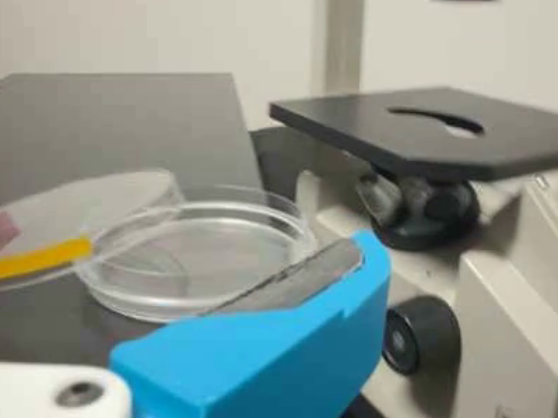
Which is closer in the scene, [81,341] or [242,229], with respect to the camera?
[81,341]

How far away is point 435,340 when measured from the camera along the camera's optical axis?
0.325 metres

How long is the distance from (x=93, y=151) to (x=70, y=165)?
0.096ft

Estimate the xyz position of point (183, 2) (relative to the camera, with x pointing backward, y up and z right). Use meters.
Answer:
(-0.948, 0.326, -0.149)

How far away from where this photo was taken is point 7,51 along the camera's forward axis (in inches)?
38.92

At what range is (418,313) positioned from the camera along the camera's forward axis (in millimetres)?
332

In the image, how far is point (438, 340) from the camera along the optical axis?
32.5cm

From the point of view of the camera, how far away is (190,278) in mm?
221

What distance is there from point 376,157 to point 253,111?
712 mm

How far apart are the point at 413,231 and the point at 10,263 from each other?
23.5 centimetres

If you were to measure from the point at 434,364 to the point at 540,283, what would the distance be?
0.227ft

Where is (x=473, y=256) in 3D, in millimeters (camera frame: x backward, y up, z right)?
(-324, -25, 103)

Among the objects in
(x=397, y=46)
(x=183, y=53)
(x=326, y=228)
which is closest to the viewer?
(x=326, y=228)

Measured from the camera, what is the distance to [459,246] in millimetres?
371

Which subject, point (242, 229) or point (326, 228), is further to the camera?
point (326, 228)

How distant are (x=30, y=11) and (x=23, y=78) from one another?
0.427 m

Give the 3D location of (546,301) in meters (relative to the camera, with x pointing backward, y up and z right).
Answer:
(-0.308, -0.046, 0.134)

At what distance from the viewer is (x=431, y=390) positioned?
350 millimetres

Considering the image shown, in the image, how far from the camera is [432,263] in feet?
1.203

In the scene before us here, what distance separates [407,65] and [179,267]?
2.245 ft

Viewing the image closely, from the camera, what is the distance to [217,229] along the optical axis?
0.280m

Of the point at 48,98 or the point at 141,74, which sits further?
the point at 141,74

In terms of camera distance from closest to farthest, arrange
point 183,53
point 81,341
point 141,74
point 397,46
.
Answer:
point 81,341, point 141,74, point 397,46, point 183,53
